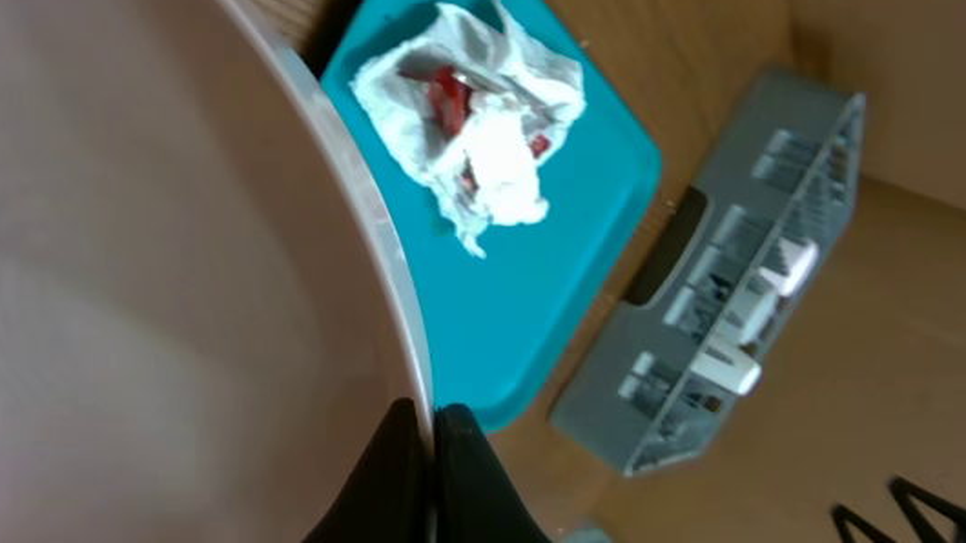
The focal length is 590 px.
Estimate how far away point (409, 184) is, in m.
0.339
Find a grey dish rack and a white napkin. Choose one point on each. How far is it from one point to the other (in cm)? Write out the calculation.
Grey dish rack: at (640, 409), depth: about 64.8 cm
White napkin: at (487, 153), depth: about 32.8 cm
Difference in the image plane: about 31.6 cm
Depth difference = 64.8 - 32.8 = 32.0 cm
Total distance = sqrt(difference in the image plane^2 + depth difference^2) = sqrt(31.6^2 + 32.0^2) = 45.0 cm
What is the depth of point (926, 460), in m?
0.887
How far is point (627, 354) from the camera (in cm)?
66.7
